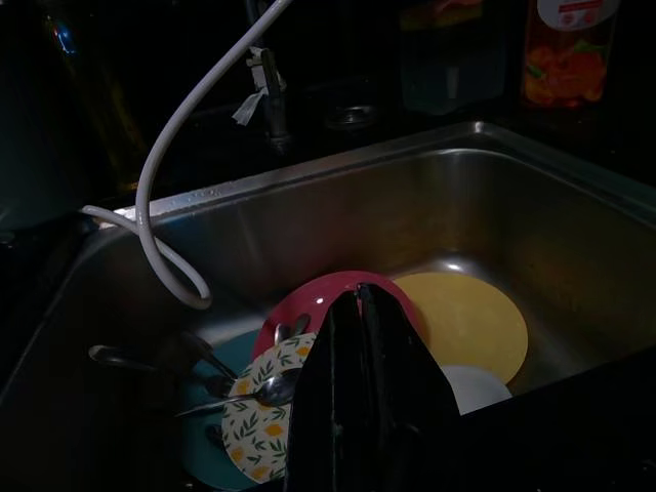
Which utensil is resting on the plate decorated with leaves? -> A spoon is resting on the leaf-patterned plate.
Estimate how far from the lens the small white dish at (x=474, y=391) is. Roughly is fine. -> 387 mm
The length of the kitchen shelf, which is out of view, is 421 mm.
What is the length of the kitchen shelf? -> The kitchen shelf is 421 mm long.
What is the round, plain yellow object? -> A plate
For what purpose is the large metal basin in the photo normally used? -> Washing dishes
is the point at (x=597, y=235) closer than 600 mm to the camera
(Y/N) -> Y
